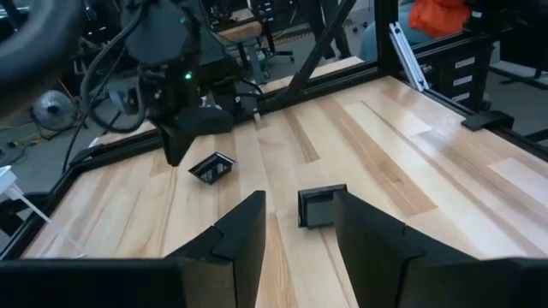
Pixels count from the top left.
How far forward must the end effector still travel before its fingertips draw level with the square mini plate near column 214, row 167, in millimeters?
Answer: 340 millimetres
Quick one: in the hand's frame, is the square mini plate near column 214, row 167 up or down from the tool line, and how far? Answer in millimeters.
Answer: Down by 122 millimetres
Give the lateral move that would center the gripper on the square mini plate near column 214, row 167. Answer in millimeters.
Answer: Left by 115 millimetres
